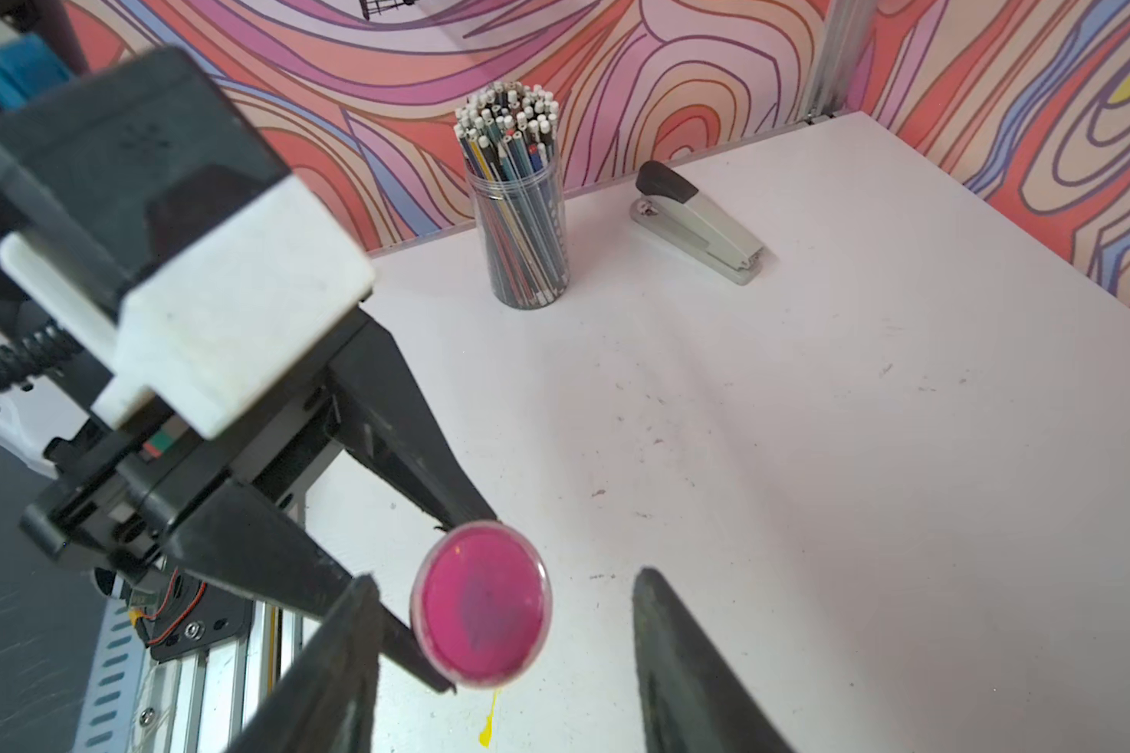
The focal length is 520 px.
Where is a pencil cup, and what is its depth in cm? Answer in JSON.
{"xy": [517, 208], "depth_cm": 44.1}
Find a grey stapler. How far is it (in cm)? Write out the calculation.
Position in the image: (675, 212)
Endpoints: (636, 185), (760, 261)
Span in pixels = √((760 - 636)² + (261 - 185)²) = 145 px
Real span ≈ 14.4 cm
Depth = focal length × real span / span in pixels = 520 × 14.4 / 145 = 51.6 cm
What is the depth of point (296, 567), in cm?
12.6
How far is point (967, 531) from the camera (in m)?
0.348
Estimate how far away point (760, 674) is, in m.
0.317
